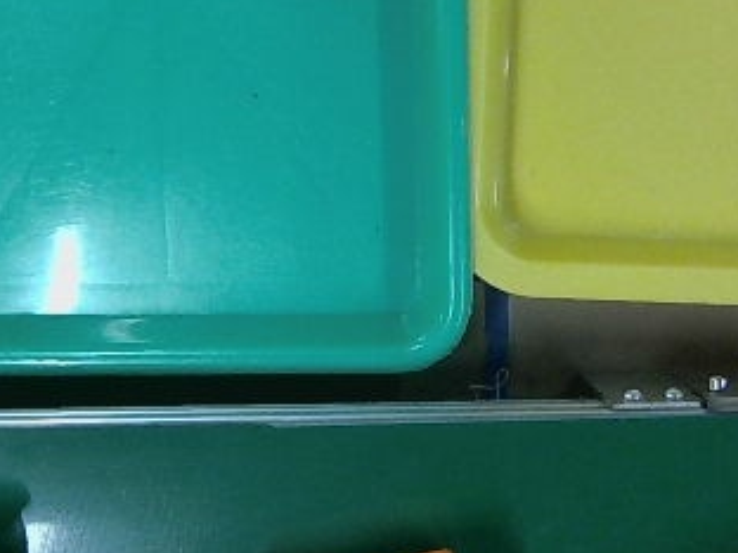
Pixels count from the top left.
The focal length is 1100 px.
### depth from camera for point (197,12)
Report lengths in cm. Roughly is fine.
45 cm.

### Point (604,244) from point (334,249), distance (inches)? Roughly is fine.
4 in.

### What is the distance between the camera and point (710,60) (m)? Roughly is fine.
0.45 m.

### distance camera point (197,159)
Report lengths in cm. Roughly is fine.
46 cm.

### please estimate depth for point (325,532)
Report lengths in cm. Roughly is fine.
40 cm.

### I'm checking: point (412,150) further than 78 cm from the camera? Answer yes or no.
No.

